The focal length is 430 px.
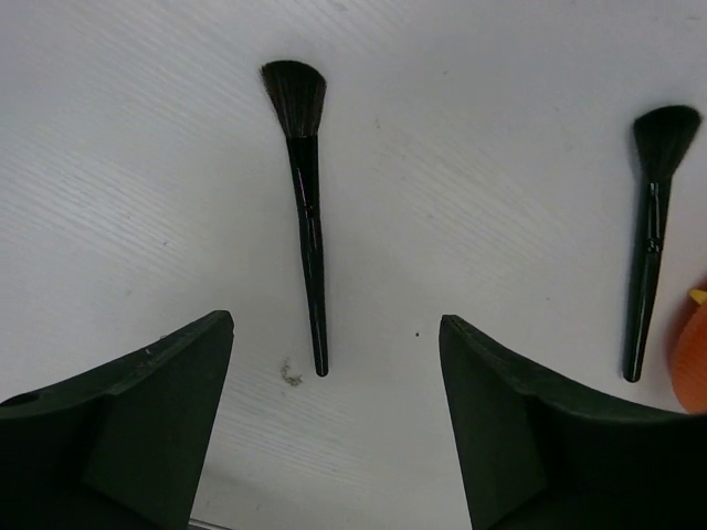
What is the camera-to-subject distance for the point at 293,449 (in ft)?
0.955

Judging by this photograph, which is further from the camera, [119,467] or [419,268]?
[419,268]

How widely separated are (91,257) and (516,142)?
0.228 m

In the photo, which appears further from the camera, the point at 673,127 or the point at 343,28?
the point at 673,127

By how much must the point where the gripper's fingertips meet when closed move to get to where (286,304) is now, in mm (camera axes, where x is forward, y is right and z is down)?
(96, -30, 2)

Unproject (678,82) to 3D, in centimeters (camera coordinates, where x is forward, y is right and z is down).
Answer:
(23.0, 17.8, -10.2)

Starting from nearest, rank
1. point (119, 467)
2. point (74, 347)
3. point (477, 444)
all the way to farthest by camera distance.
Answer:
point (119, 467)
point (477, 444)
point (74, 347)

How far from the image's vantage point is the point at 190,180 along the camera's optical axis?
209 mm

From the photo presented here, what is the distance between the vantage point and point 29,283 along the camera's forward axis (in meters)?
0.216

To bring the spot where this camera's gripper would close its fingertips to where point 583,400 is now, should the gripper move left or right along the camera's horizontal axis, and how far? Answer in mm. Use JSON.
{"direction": "right", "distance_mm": 47}

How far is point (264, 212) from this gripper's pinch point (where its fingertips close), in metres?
0.094

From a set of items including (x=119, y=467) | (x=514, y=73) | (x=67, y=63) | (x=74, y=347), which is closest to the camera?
(x=119, y=467)

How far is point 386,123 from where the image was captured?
214 mm

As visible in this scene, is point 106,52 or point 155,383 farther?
point 106,52

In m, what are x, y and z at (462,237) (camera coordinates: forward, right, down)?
(0.247, 0.065, -0.019)

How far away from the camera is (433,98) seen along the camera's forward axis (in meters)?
0.213

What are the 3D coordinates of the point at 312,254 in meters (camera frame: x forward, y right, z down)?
(0.228, -0.020, -0.009)

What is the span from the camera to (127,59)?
0.184 m

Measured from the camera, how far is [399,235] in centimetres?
23.9

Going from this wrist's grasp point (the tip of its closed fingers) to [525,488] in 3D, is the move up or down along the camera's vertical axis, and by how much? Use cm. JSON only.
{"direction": "down", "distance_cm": 2.2}

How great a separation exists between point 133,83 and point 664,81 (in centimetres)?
26.8

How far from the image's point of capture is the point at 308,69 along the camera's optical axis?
0.192m

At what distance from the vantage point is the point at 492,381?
0.094 meters

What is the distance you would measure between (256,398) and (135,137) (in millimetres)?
163

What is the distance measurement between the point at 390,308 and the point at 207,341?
0.489 feet

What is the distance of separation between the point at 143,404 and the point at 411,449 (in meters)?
0.260

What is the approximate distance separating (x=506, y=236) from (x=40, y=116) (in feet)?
0.791
